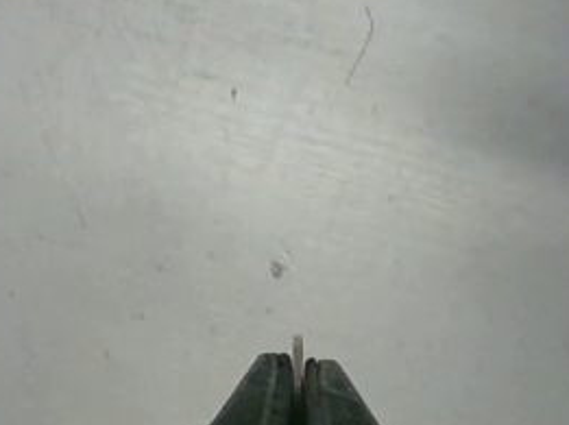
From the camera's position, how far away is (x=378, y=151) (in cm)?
23.0

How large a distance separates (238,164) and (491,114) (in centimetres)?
7.1

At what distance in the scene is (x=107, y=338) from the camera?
0.909 ft

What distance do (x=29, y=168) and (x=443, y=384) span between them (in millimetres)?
140

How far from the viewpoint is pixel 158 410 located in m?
0.282

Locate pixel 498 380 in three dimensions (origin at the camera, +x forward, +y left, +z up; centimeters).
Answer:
(24.3, -6.2, -4.8)

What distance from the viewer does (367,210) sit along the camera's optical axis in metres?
0.237

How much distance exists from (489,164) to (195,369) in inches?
4.47

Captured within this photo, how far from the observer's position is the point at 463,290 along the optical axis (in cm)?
23.7

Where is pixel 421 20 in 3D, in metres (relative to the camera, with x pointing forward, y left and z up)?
(0.216, -0.034, 0.047)

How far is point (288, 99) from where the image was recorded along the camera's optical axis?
23.2cm

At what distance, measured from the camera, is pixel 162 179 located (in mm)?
251

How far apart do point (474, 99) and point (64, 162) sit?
0.121 metres

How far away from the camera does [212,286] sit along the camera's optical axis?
259 mm

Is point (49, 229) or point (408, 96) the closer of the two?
point (408, 96)

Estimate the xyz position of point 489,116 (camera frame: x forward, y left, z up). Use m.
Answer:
(0.219, -0.052, 0.024)

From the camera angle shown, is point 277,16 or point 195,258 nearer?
point 277,16

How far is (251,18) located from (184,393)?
4.79 inches

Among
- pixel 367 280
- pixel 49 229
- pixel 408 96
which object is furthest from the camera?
pixel 49 229

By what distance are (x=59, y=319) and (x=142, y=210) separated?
5.2 centimetres

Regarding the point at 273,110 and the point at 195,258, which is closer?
the point at 273,110

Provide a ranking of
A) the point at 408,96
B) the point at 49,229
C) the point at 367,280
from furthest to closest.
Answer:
1. the point at 49,229
2. the point at 367,280
3. the point at 408,96

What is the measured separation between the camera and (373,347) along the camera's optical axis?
251mm
